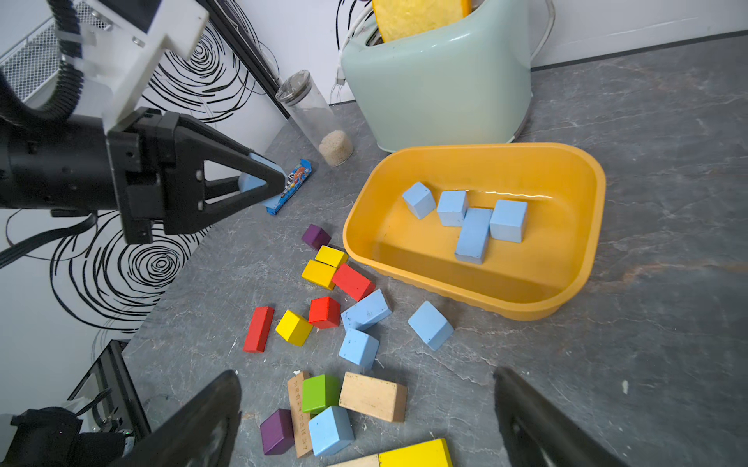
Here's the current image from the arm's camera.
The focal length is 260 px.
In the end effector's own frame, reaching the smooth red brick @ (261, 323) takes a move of 159 millimeters left, 200 millimeters down and 228 millimeters forward.
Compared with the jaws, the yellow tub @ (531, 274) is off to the right.
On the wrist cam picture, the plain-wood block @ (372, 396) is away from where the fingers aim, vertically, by 155 millimeters down.
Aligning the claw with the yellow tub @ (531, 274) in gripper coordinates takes 164 millimeters right and 65 millimeters down.
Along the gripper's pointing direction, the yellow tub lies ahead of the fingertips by 155 millimeters.
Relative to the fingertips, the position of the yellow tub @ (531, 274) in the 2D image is higher.
